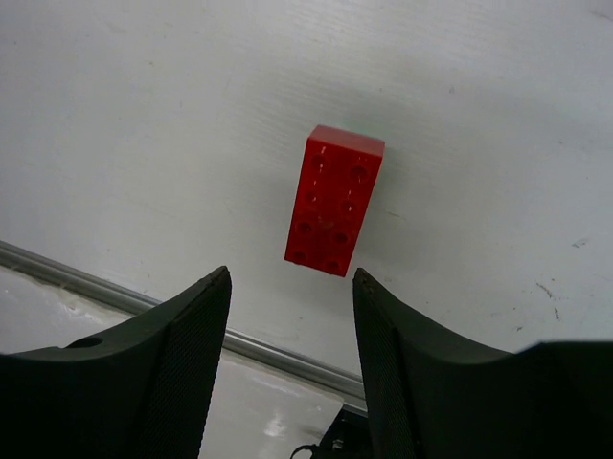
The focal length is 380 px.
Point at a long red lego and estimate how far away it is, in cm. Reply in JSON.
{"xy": [341, 163], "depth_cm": 15.3}
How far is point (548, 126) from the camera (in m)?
0.200
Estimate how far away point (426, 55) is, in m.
0.196
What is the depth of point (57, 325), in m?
0.375
